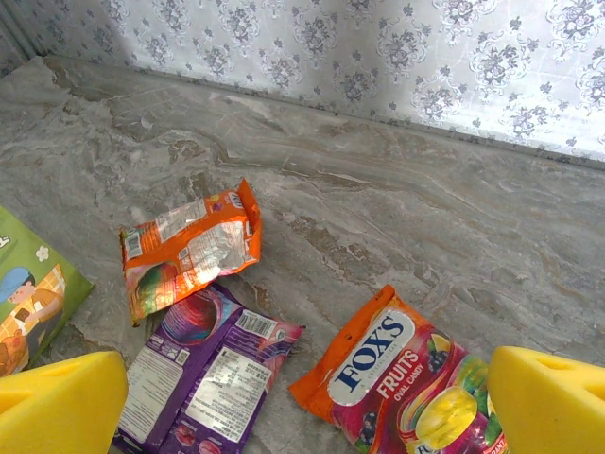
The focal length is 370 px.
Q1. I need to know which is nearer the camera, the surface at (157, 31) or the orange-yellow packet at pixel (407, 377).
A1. the orange-yellow packet at pixel (407, 377)

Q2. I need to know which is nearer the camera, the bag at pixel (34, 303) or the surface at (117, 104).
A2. the bag at pixel (34, 303)

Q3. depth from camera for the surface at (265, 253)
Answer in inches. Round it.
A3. It's about 16 in away.

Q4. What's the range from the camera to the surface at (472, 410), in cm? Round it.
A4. 28 cm, roughly.

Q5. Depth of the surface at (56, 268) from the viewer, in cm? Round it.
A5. About 34 cm from the camera.

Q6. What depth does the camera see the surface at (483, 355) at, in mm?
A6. 334 mm, roughly.

